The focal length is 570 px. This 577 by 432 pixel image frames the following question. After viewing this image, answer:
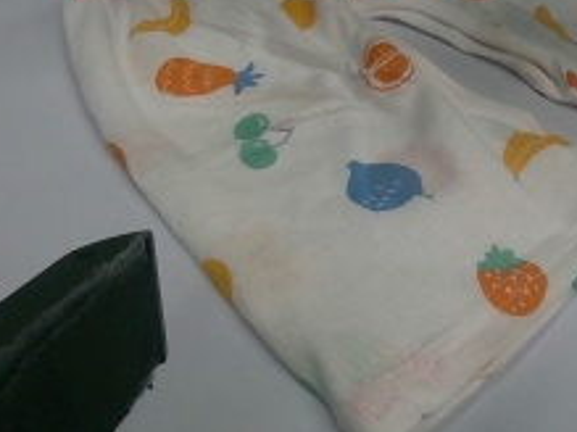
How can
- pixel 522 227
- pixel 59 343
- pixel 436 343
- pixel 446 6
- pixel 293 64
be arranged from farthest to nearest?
pixel 446 6
pixel 293 64
pixel 522 227
pixel 436 343
pixel 59 343

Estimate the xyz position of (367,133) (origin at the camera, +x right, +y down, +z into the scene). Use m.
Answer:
(0.033, -0.034, 0.231)

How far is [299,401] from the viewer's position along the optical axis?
156 mm

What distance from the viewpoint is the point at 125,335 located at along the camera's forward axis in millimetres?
81

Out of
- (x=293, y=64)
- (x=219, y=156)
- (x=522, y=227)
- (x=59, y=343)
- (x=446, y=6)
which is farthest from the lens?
(x=446, y=6)

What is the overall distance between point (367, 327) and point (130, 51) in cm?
16.7

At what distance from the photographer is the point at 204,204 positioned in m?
0.203

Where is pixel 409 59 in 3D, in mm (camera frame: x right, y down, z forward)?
(54, -70, 250)

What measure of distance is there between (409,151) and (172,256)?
9.9 centimetres

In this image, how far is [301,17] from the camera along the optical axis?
0.280 metres

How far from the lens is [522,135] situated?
0.762ft

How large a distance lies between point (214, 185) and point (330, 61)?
0.298 feet

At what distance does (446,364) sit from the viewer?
15.8 centimetres

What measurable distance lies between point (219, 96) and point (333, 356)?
0.426 ft

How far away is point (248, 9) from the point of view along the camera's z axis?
0.942ft

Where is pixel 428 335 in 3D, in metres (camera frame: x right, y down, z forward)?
(0.042, 0.036, 0.166)

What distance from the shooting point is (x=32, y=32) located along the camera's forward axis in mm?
279

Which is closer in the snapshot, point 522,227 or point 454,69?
point 522,227

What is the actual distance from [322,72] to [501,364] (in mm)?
153

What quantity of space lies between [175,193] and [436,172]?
95mm

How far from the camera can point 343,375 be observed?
15.5cm

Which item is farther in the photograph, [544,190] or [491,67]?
[491,67]

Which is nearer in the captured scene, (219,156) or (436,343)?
(436,343)
